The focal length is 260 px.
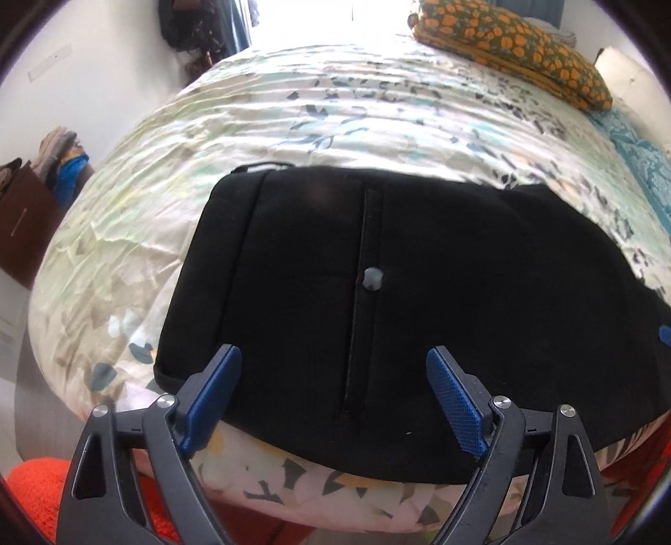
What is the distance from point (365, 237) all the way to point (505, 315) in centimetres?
9.8

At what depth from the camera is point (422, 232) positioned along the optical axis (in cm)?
13.9

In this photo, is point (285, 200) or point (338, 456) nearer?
point (338, 456)

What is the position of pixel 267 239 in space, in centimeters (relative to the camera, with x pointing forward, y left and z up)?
(13.2, 3.4, 2.0)

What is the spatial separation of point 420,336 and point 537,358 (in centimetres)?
8.9

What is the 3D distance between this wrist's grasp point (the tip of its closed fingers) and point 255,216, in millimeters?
81

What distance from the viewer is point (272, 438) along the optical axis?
0.334 ft

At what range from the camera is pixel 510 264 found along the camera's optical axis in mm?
144

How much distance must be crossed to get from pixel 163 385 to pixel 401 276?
14.3cm

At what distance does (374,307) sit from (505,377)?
89 millimetres

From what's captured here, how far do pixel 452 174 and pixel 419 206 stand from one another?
121 mm

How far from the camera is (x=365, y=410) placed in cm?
10.6

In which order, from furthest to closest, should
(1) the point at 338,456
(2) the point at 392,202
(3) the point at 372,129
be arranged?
1. (3) the point at 372,129
2. (2) the point at 392,202
3. (1) the point at 338,456

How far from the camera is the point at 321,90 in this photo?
0.339m

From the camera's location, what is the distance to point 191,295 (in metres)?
0.124

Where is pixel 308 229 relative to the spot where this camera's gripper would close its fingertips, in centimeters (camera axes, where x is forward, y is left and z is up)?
(0.4, 1.2, 6.0)

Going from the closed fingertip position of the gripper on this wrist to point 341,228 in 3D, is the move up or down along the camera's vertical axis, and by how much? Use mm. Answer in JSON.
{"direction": "up", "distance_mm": 61}

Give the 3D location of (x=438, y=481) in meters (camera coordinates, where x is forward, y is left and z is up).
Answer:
(0.093, -0.054, -0.104)

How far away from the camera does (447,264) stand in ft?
0.441

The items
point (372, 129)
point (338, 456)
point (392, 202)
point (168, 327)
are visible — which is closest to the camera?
point (338, 456)

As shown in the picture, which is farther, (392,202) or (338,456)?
(392,202)

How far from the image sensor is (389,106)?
306mm

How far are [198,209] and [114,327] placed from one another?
0.129m

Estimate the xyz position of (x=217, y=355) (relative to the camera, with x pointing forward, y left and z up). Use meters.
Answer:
(0.097, 0.048, -0.032)

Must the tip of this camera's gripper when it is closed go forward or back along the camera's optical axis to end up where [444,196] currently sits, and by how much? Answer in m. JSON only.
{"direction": "forward", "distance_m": 0.022}

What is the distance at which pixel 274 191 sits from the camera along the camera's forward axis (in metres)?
0.143
